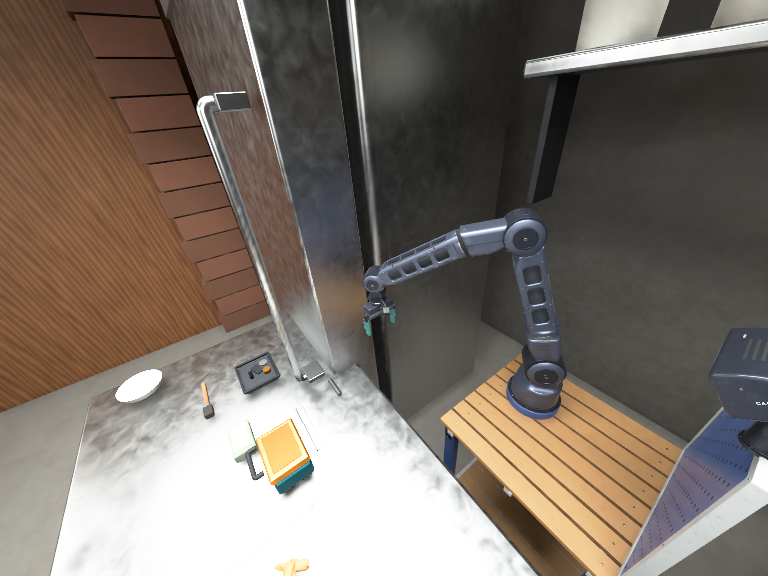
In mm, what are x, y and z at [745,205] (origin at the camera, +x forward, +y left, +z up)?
(1246, -1589, 363)

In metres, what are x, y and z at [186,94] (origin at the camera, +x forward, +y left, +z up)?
(2.192, 1.528, 1.497)

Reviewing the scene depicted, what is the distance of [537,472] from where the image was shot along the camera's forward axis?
0.949 meters

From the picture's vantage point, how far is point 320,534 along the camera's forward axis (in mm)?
839

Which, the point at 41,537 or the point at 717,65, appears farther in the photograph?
the point at 41,537

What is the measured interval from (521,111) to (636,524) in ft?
6.913

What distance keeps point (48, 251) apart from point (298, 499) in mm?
2765

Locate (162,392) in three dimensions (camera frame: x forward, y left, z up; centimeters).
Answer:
(134.4, 105.0, -49.6)

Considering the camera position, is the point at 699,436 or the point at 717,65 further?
the point at 717,65

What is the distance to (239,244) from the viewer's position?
274.5 cm

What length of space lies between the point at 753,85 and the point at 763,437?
1528mm

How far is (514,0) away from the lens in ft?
3.696

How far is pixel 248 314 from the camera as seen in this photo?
308.6 cm

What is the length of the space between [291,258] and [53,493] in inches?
91.61

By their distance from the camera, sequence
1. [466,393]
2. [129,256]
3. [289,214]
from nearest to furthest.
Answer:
[289,214], [466,393], [129,256]

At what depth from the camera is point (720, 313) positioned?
1.437 metres

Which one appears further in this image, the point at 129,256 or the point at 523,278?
the point at 129,256

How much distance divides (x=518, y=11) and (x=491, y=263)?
1673 millimetres

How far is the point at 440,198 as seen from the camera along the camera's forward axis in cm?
132.9

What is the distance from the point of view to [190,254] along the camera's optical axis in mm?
2540

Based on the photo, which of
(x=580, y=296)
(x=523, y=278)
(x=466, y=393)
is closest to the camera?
(x=523, y=278)

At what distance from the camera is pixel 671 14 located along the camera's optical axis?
1.219m

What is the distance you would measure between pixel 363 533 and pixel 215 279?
8.555 feet
